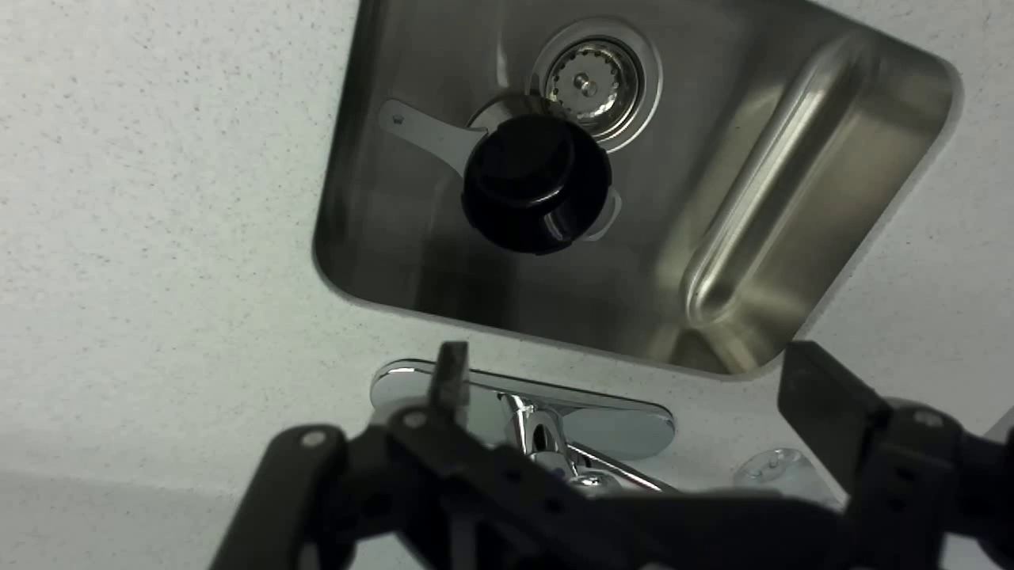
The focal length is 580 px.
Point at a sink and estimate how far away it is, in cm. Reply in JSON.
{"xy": [618, 288], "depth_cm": 59.8}
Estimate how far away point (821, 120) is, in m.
0.490
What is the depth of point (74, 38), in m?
0.296
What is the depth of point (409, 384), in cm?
43.2
